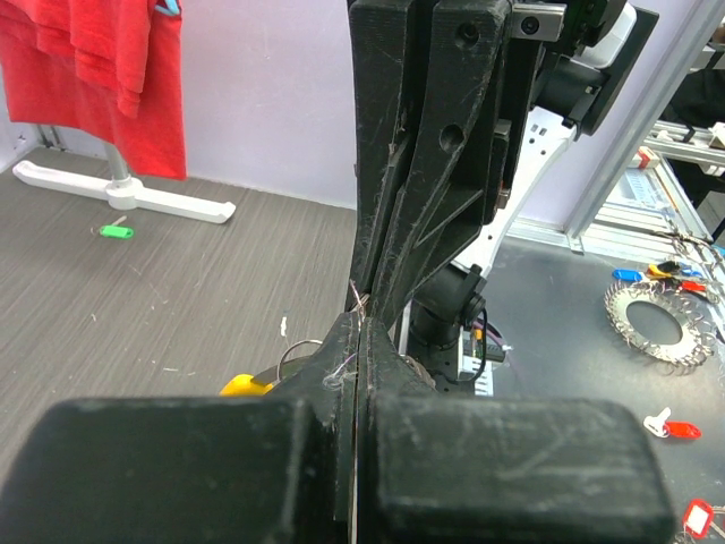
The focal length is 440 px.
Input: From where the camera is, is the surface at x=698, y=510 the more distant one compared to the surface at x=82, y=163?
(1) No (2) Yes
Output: (1) No
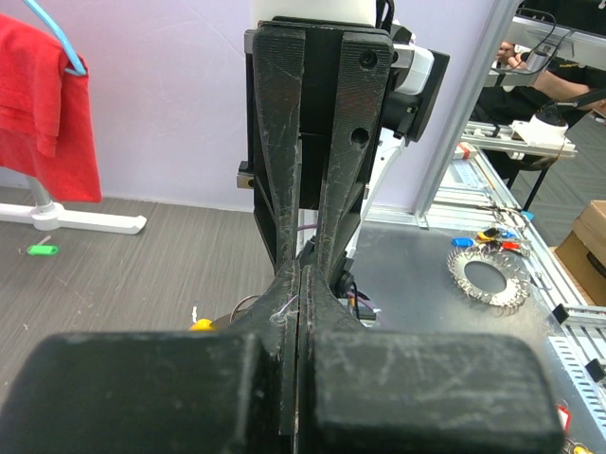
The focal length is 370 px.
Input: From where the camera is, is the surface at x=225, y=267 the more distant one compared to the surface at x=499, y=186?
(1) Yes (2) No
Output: (2) No
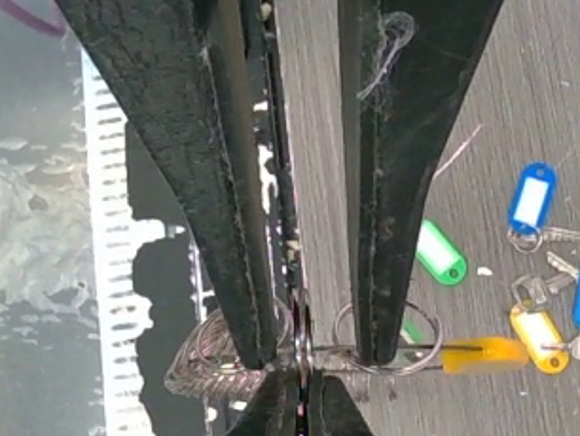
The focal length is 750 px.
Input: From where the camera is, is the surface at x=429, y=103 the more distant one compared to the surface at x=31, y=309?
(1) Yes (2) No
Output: (2) No
